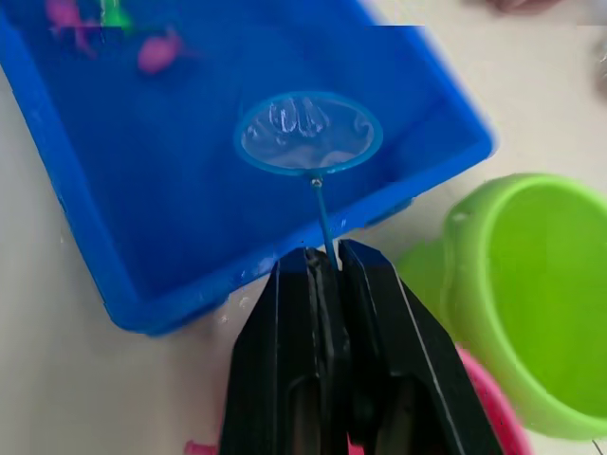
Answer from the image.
[INFO] point (25, 62) depth from viewpoint: 6 inches.
[INFO] point (311, 297) vs point (499, 384) farther: Point (499, 384).
[INFO] point (413, 82) distance to camera: 9 inches.
[INFO] point (149, 72) z-depth: 9 inches.
[INFO] point (577, 432) camera distance: 6 inches.
